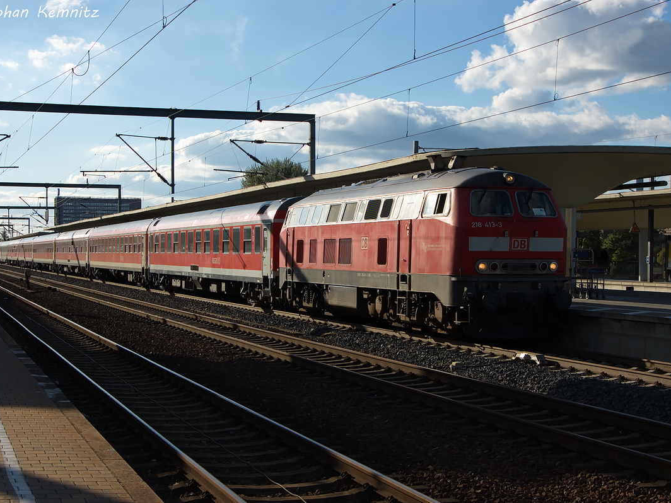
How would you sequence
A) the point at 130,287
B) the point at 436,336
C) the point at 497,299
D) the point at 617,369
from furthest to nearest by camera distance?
1. the point at 130,287
2. the point at 436,336
3. the point at 497,299
4. the point at 617,369

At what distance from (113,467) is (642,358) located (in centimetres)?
981

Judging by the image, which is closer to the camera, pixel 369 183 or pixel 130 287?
pixel 369 183

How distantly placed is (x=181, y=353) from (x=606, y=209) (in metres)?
25.3

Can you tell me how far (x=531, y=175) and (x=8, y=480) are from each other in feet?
60.7

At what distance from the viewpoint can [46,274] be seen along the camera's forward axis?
54.6 metres

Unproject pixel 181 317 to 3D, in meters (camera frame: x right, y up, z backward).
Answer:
(-4.74, -2.03, -19.35)

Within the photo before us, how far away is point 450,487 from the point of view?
5.56 metres

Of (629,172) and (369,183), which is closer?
(369,183)

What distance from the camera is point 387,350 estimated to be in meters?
12.8

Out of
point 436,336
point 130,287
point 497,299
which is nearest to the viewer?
point 497,299

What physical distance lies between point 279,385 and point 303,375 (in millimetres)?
823

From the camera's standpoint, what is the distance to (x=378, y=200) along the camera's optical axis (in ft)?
48.5

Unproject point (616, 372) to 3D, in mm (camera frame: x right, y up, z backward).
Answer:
(4540, -1963, -10295)

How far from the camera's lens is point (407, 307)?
13.8 m

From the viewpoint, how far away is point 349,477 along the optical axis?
568 centimetres

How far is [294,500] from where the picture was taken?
5.31 m

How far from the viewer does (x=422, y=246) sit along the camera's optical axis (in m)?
13.2

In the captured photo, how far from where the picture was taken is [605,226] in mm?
37376

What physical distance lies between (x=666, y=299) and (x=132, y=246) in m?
26.2

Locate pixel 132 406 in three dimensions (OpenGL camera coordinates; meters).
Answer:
(-2.81, -2.15, -8.66)

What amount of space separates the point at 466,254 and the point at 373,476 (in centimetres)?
752

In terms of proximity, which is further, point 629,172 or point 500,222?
point 629,172
